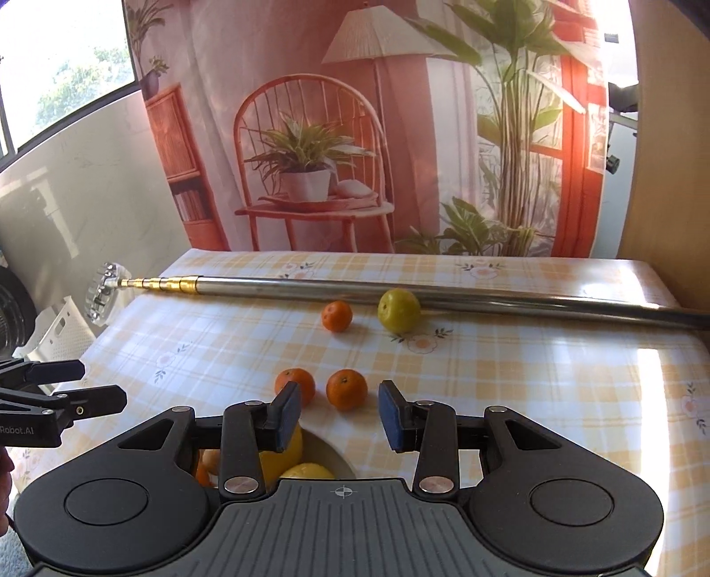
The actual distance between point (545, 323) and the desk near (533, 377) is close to 87 millimeters.
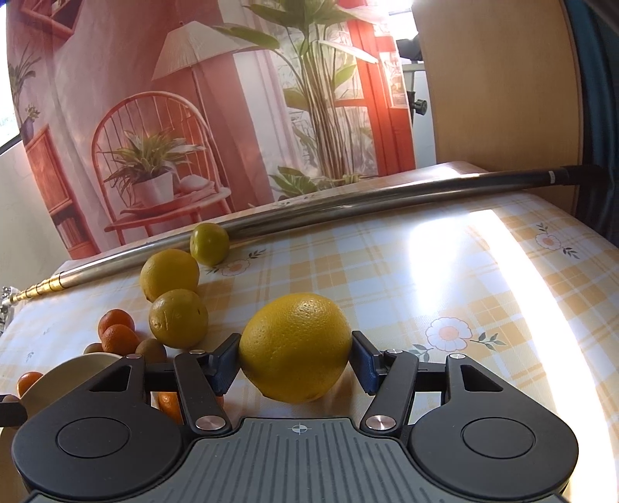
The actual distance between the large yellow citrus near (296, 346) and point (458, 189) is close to 305 millimeters.
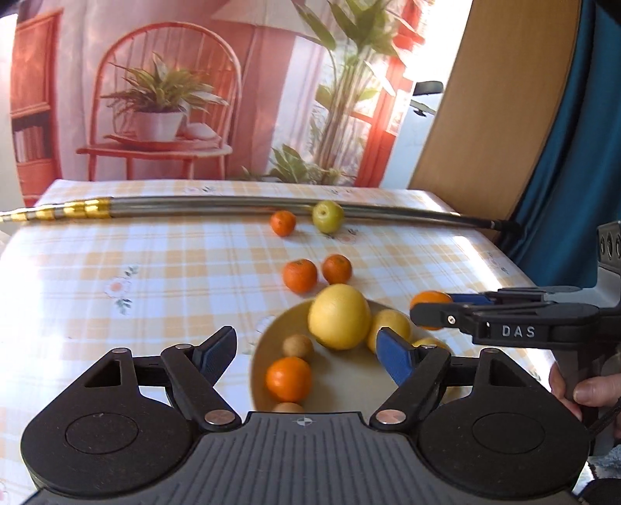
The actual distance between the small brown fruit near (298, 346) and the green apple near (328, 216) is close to 226 millimeters.
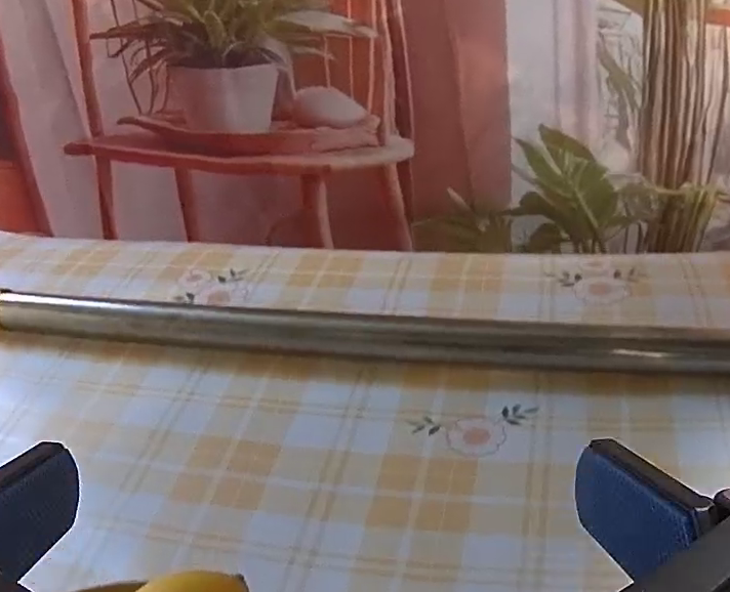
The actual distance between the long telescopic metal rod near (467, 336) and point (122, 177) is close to 683 millimeters.
